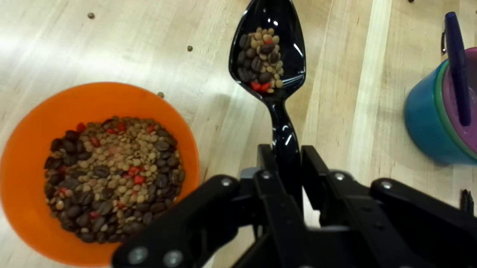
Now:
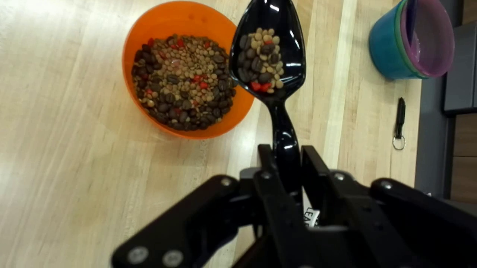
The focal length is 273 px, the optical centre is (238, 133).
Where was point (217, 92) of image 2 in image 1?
[153, 190]
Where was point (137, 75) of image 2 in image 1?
[52, 168]
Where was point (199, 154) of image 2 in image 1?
out of view
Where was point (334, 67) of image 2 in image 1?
[347, 149]
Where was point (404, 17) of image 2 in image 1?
[447, 82]
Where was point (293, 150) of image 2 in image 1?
moved
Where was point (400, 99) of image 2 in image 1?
[463, 192]
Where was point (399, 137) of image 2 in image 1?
hidden
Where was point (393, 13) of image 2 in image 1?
[433, 77]
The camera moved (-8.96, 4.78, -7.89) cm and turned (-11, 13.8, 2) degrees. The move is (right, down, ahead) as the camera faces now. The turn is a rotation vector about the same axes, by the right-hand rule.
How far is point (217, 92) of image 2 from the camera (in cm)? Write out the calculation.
In image 1: (153, 190)
Lens distortion: small
Corrected for the turn = (153, 190) rotated by (11, -13.8, -2) degrees = (78, 144)
Parallax in x = 78 − 217 = -139 px
Pixels from centre = 78 − 238 = -160 px
Depth = (focal length × move right − pixels from centre × move ahead) ÷ parallax = (273 × (-8.96) − (-160) × (-7.89)) ÷ (-139) = (-2446.08 − 1262.4) ÷ (-139) = -3708.48 ÷ (-139) = 26.7 cm
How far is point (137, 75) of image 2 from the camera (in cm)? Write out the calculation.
In image 1: (52, 168)
Lens distortion: small
Corrected for the turn = (52, 168) rotated by (11, -13.8, -2) degrees = (-62, 126)
Parallax in x = -62 − 137 = -199 px
Pixels from centre = -62 − 238 = -300 px
Depth = (focal length × move right − pixels from centre × move ahead) ÷ parallax = (273 × (-8.96) − (-300) × (-7.89)) ÷ (-199) = (-2446.08 − 2367) ÷ (-199) = -4813.08 ÷ (-199) = 24.2 cm
